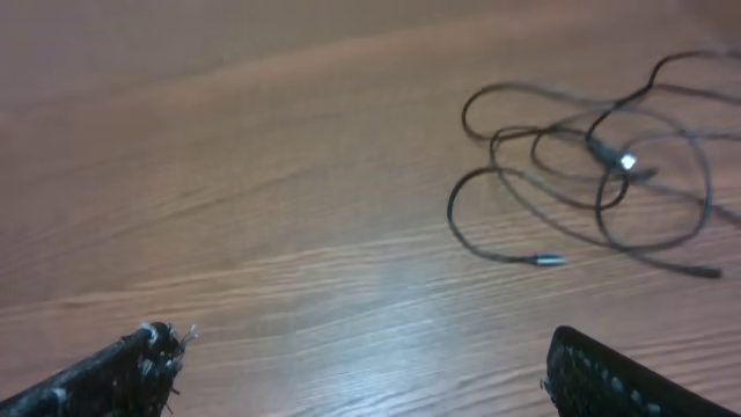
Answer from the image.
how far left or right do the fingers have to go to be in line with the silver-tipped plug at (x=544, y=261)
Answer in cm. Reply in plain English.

18.9 centimetres to the right, roughly.

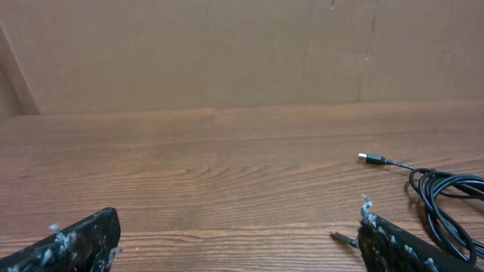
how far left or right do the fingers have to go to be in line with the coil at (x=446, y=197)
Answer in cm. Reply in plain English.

27.7 centimetres to the right, roughly.

